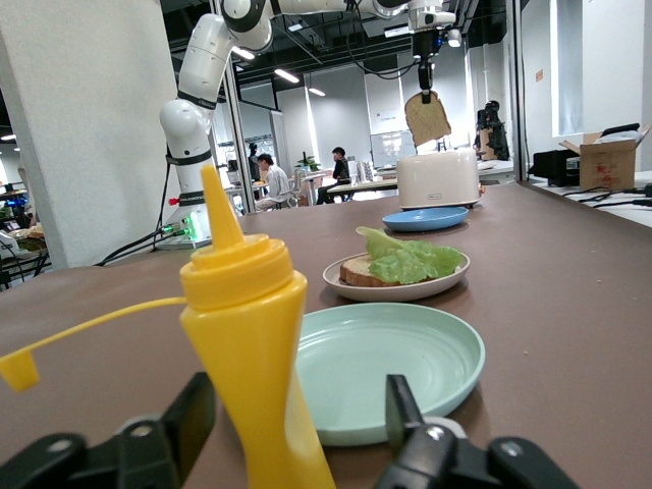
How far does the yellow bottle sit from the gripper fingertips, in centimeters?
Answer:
5.2
